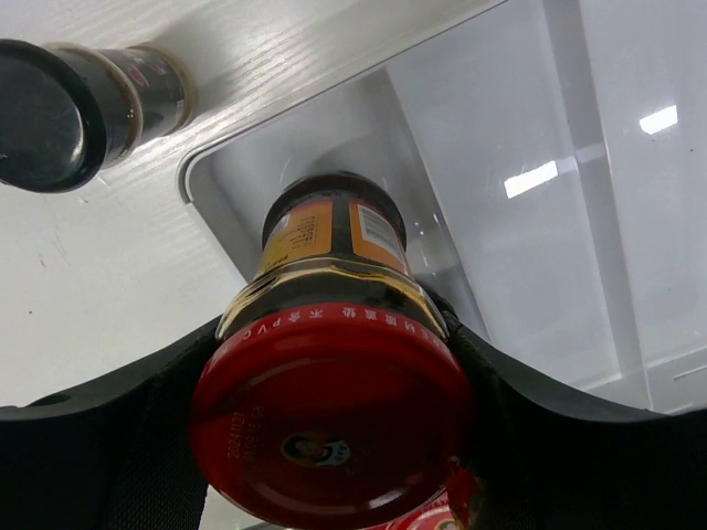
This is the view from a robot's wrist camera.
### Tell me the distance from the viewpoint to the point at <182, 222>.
24.1 cm.

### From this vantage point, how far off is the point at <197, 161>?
19.2 cm.

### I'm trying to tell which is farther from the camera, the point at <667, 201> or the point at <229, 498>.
The point at <667, 201>.

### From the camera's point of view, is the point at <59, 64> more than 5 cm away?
Yep.

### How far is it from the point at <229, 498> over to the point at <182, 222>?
17.5 cm.

